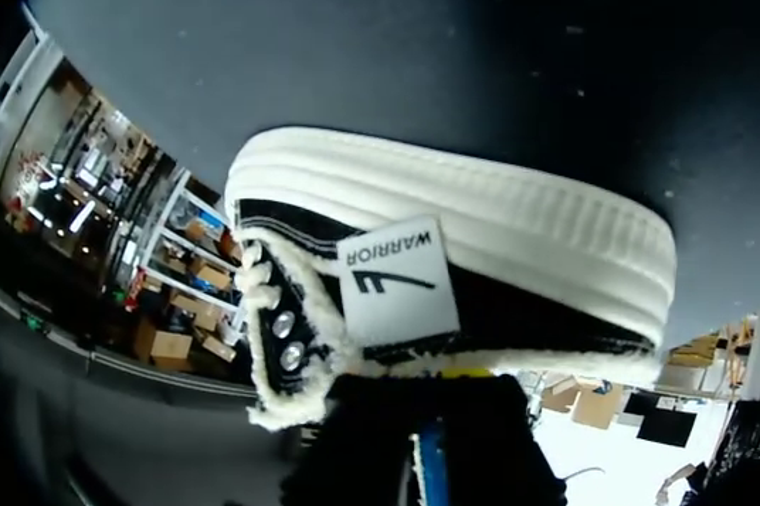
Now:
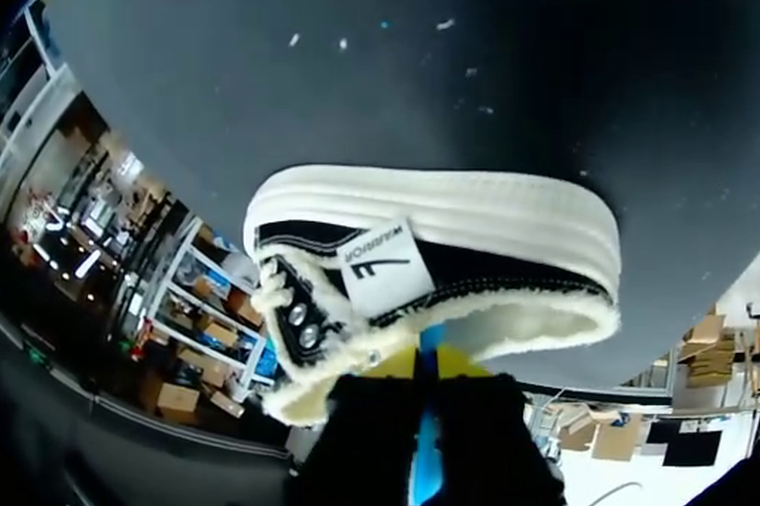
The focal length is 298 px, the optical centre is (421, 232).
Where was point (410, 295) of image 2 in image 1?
[426, 330]
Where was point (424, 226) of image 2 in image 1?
[450, 239]
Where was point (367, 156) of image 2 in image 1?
[377, 129]
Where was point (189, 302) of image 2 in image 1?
[182, 246]
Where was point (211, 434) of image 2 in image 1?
[204, 379]
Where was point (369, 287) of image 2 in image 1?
[373, 307]
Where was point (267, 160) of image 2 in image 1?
[249, 122]
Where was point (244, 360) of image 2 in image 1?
[236, 303]
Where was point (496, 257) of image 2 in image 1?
[544, 295]
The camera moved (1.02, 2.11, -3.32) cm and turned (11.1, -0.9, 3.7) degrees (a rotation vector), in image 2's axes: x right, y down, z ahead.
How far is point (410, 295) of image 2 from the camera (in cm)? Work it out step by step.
In image 1: (426, 330)
Lens distortion: small
Without the rotation = (426, 330) rotated by (-11.1, 0.9, -3.7) degrees = (440, 399)
Shift in y = 399 - 295 = 104 px
Pixels from centre = 399 - 232 = 167 px
Depth = (focal length * move down - pixels from centre * move ahead) / shift = (298 * 2.11 - 167 * (-3.32)) / 104 = (628.78 - (-554.44)) / 104 = 1183.22 / 104 = 11.4 cm
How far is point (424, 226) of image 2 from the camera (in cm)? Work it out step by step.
In image 1: (450, 239)
Lens distortion: small
Without the rotation = (450, 239) rotated by (-11.1, 0.9, -3.7) degrees = (458, 296)
Shift in y = 296 - 226 = 70 px
Pixels from centre = 296 - 232 = 64 px
Depth = (focal length * move down - pixels from centre * move ahead) / shift = (298 * 2.11 - 64 * (-3.32)) / 70 = (628.78 - (-212.48)) / 70 = 841.26 / 70 = 12.0 cm
